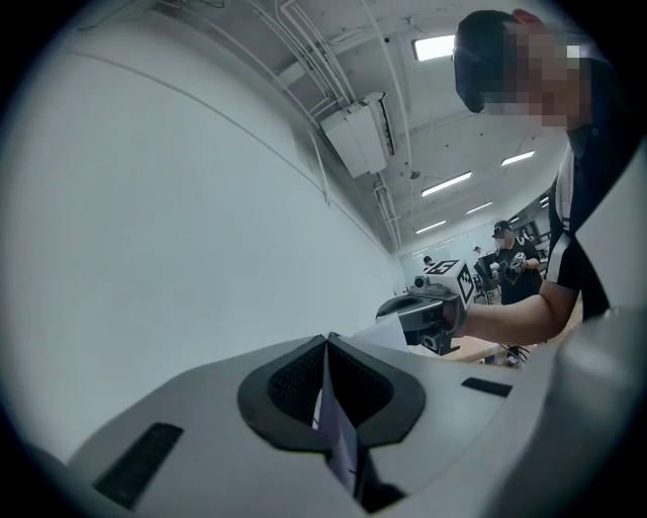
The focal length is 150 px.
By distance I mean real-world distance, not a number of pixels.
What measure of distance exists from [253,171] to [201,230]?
0.36 metres

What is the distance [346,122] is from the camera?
3.801 ft

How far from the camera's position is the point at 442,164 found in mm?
2611

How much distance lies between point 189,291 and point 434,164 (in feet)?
13.94

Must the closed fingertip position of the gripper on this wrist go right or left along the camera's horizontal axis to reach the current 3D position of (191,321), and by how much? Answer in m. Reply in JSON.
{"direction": "left", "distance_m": 0.259}

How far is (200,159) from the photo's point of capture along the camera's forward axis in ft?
1.08

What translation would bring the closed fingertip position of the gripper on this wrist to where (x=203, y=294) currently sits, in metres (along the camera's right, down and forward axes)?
(-0.256, 0.021, 0.156)

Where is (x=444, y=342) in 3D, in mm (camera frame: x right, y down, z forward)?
(194, 133, 187)

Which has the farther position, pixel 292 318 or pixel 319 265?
pixel 319 265

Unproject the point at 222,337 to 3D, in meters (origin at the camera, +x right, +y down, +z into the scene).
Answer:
(-0.211, 0.166, 0.268)

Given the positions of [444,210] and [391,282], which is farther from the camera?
[444,210]

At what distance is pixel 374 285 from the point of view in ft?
5.16

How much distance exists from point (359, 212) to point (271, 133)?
182.0 centimetres

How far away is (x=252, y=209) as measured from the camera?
18.31 inches

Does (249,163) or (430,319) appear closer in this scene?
(430,319)

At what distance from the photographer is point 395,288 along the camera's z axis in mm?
3083

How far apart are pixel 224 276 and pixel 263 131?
0.83 m

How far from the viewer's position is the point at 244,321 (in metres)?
0.33

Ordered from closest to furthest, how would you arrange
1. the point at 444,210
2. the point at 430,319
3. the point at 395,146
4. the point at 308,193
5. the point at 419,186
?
the point at 430,319 → the point at 308,193 → the point at 395,146 → the point at 419,186 → the point at 444,210

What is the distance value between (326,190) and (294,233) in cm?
68.9

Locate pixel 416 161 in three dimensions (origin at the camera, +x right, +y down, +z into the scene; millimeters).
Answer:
(1917, -2020, 2523)

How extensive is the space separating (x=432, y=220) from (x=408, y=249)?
1.43m

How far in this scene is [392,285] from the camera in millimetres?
2975

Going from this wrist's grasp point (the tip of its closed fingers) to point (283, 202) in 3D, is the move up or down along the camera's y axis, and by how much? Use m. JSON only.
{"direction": "up", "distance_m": 0.304}

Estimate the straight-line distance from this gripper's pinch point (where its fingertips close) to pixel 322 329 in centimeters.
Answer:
50.8

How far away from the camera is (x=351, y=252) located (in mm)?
1232

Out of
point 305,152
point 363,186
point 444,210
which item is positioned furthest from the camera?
point 444,210
